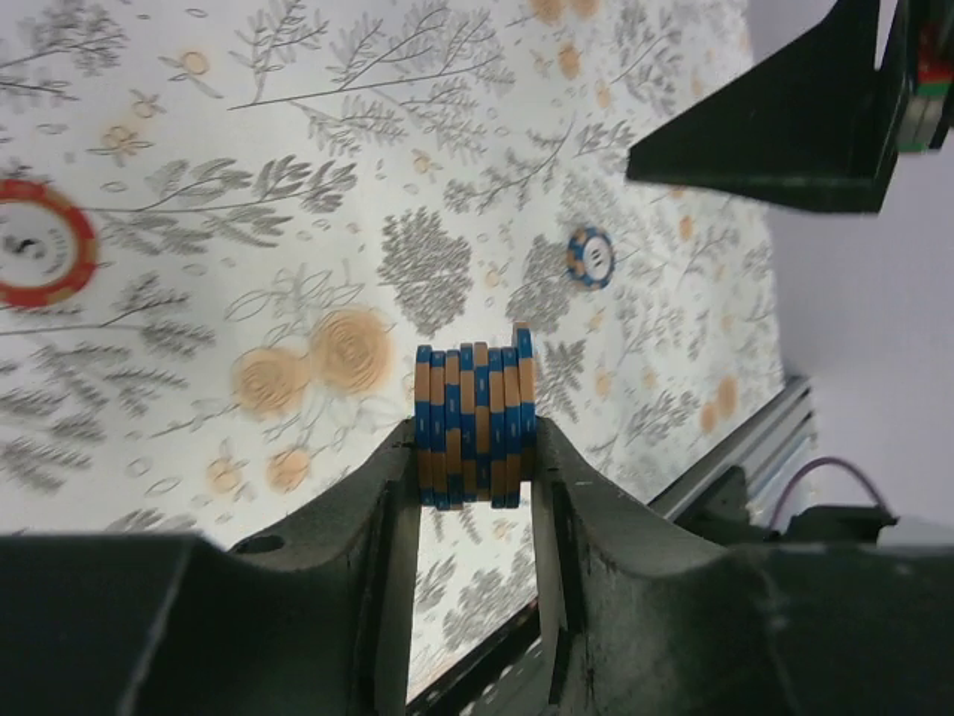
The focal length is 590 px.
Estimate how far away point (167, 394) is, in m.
0.21
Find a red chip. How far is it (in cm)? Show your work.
Location: (48, 242)
Edges: (48, 188), (48, 305)
Apparent size = 305 - 188 = 117 px
Real size: about 3.7 cm
Distance = focal length * real size / apparent size = 590 * 3.7 / 117 = 18.7 cm
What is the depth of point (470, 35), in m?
0.31
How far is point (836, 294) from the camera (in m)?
0.62
